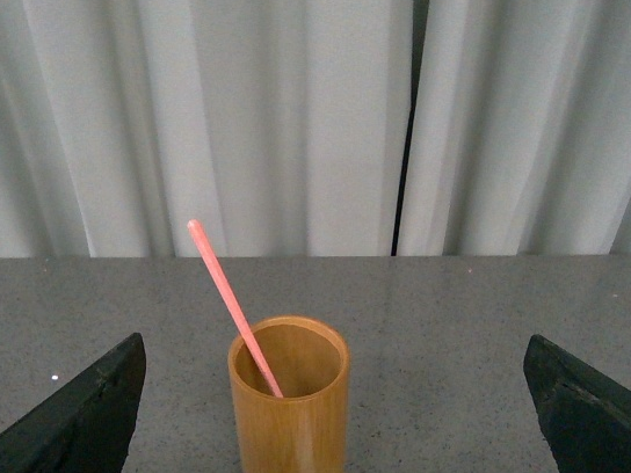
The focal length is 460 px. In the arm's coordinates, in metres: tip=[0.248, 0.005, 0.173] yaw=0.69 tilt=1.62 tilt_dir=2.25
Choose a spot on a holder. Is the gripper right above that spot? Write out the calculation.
Holder: at (289, 416)
Where the gripper would land: below the picture
Offset right in the picture ≈ -0.011 m
Offset up in the picture ≈ 0.126 m
Picture right, in the arm's axes = (cos(yaw), sin(yaw)) = (cos(0.69), sin(0.69)) = (0.771, 0.637)
Picture up, in the arm's axes = (-sin(yaw), cos(yaw)) = (-0.637, 0.771)
Move = offset right · picture right + offset up · picture up = -0.011 · (0.771, 0.637) + 0.126 · (-0.637, 0.771) = (-0.089, 0.090) m
Goal = tip + move = (0.248, 0.005) + (-0.089, 0.090) = (0.159, 0.095) m
Length of the move = √((-0.089)² + 0.090²) = 0.127 m
Lined up (within 0.02 m)? 0.127 ≥ 0.02, so no
